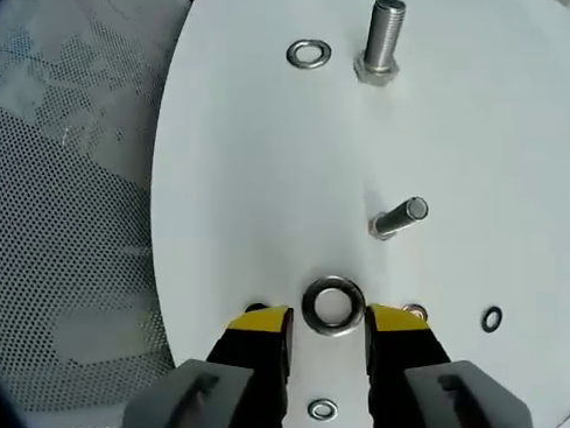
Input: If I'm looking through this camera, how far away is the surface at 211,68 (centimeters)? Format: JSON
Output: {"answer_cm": 18.3}
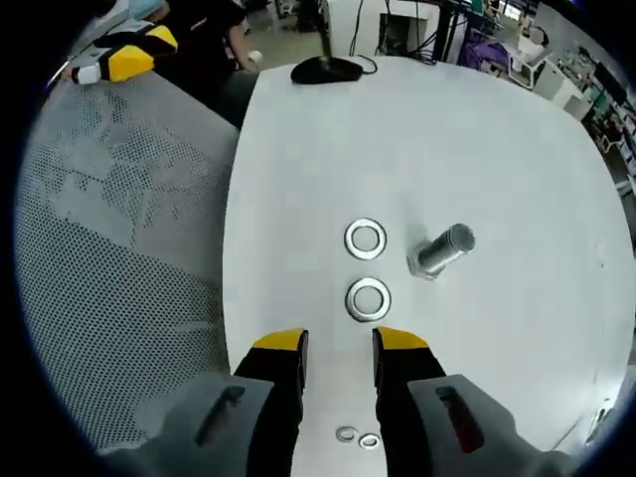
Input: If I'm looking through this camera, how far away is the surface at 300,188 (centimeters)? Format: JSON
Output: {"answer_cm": 20.0}
